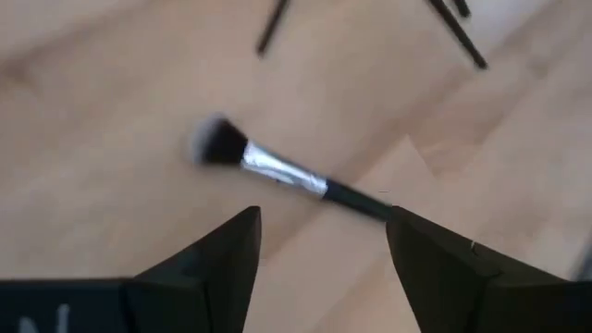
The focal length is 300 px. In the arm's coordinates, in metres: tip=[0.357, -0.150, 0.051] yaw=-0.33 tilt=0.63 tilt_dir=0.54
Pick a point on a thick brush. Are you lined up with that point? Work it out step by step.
Thick brush: at (277, 171)
Going straight down, the gripper lands at: (275, 216)
Gap right in the picture ≈ -0.001 m
Gap up in the picture ≈ 0.023 m
Picture right, in the arm's axes = (cos(yaw), sin(yaw)) = (cos(-0.33), sin(-0.33)) = (0.946, -0.324)
Picture up, in the arm's axes = (-sin(yaw), cos(yaw)) = (0.324, 0.946)
Move = gap right × picture right + gap up × picture up = -0.001 × (0.946, -0.324) + 0.023 × (0.324, 0.946) = (0.007, 0.022) m
Goal = tip + move = (0.357, -0.150) + (0.007, 0.022) = (0.364, -0.128) m
Length of the move = √(0.007² + 0.022²) = 0.023 m
Lined up (within 0.02 m)? 0.023 ≥ 0.02, so no
